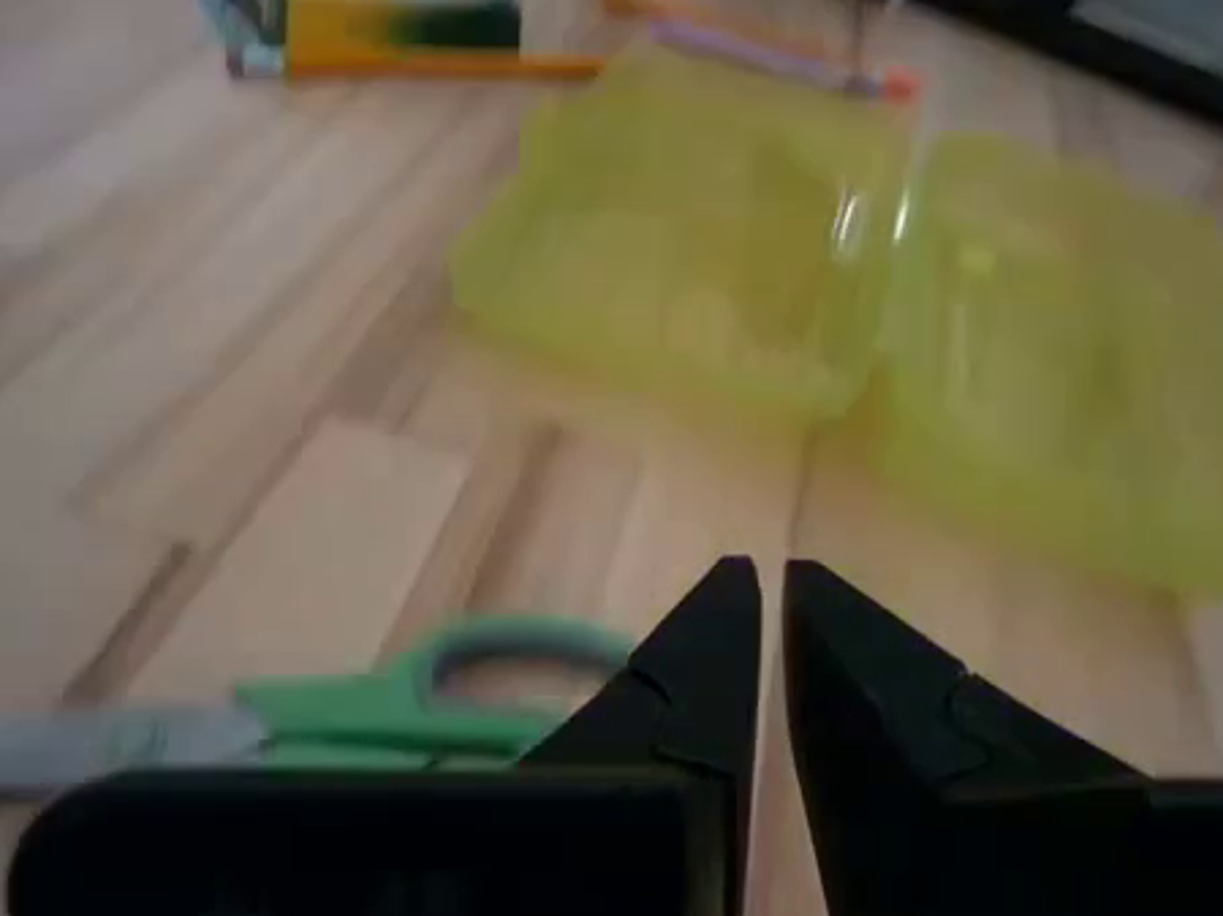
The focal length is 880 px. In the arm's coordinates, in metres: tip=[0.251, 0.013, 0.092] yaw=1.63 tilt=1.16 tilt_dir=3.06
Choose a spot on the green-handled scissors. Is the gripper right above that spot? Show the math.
Green-handled scissors: at (376, 718)
Going straight down, the gripper lands at: (601, 899)
Error right in the picture: about -0.052 m
Error up in the picture: about 0.028 m
Picture right, in the arm's axes = (cos(yaw), sin(yaw)) = (cos(1.63), sin(1.63)) = (-0.059, 0.998)
Picture up, in the arm's axes = (-sin(yaw), cos(yaw)) = (-0.998, -0.059)
Move = error right * picture right + error up * picture up = -0.052 * (-0.059, 0.998) + 0.028 * (-0.998, -0.059) = (-0.025, -0.054) m
Target = tip + move = (0.251, 0.013) + (-0.025, -0.054) = (0.226, -0.041) m
Distance to move = sqrt((-0.025)^2 + (-0.054)^2) = 0.060 m
Lined up (within 0.02 m)? 0.060 >= 0.02, so no
